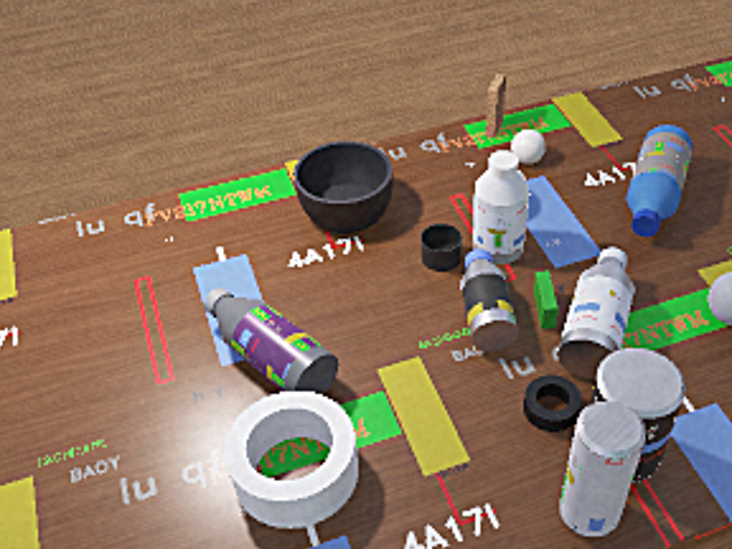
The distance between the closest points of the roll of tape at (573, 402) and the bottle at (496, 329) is 55 mm.
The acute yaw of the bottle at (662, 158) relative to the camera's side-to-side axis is 67°.
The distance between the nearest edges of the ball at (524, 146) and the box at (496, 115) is 40 mm.
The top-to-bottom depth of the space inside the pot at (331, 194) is 53 mm.
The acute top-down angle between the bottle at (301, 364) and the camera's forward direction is 40°.
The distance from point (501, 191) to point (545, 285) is 109 mm.
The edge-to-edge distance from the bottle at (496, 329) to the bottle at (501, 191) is 16 mm.
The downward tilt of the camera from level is 45°.
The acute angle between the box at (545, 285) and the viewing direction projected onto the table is 3°.
